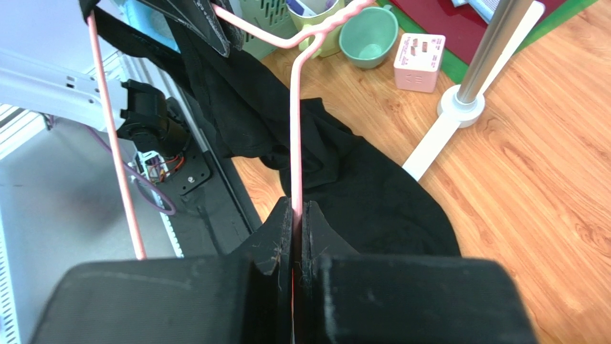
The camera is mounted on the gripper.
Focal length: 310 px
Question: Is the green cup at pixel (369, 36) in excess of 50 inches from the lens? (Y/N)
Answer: N

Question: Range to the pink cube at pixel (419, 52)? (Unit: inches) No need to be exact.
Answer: The range from the camera to the pink cube at pixel (419, 52) is 17 inches.

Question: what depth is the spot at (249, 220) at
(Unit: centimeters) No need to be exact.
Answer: Relative to the camera, the spot at (249, 220) sits at a depth of 50 centimeters.

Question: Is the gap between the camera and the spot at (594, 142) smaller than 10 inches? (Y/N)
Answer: N

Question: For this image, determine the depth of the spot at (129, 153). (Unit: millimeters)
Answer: From where the picture was taken, the spot at (129, 153) is about 597 millimeters away.

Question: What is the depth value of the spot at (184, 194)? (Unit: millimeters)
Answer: In camera coordinates, the spot at (184, 194) has a depth of 534 millimeters.

